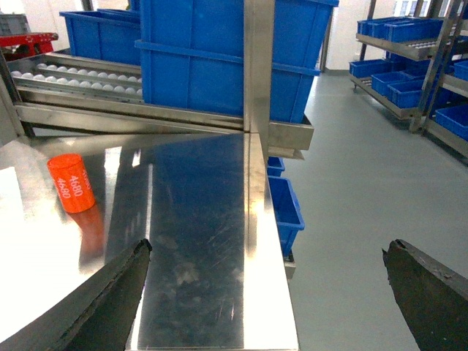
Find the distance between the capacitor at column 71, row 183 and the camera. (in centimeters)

43.3 centimeters.

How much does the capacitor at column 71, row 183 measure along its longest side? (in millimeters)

95 millimeters.

